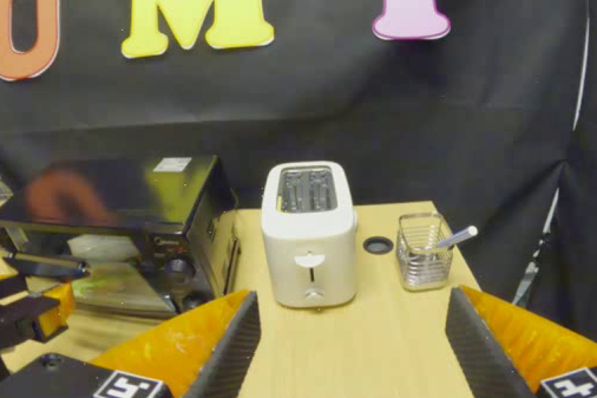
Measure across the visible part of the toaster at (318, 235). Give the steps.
Actual span ~ 11.0 cm
Edge pixels: (262, 235), (354, 235)
Span in the image = 354 - 262 = 92 px
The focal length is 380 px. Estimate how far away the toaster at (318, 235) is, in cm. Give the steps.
Distance = focal length * actual span / span in the image = 380 * 11.0 / 92 = 45.4 cm
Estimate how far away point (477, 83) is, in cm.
79.9
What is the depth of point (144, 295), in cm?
41.8
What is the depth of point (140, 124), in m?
0.76
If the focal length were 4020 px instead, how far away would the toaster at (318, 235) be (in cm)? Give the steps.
Distance = focal length * actual span / span in the image = 4020 * 11.0 / 92 = 480.7 cm
